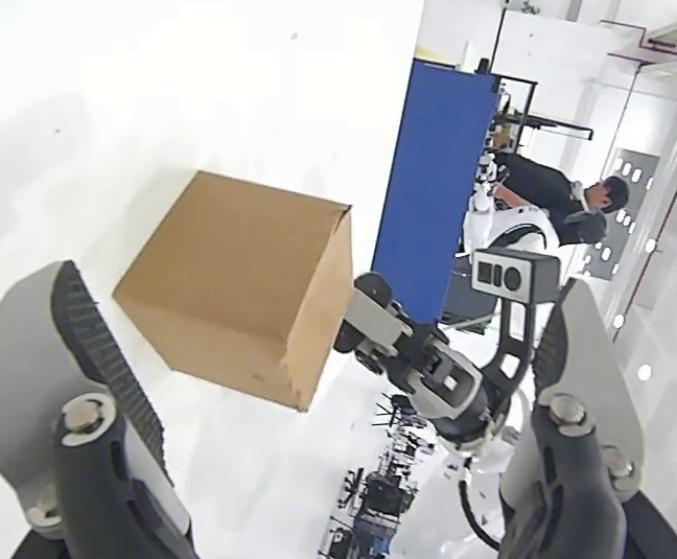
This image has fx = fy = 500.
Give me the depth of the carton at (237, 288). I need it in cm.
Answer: The camera is 21.5 cm from the carton at (237, 288).
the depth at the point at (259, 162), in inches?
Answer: About 12.7 in from the camera.
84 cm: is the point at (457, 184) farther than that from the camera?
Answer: Yep.
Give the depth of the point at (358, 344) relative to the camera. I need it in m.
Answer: Estimated at 0.337 m.
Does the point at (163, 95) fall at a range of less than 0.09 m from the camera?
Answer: Nope.
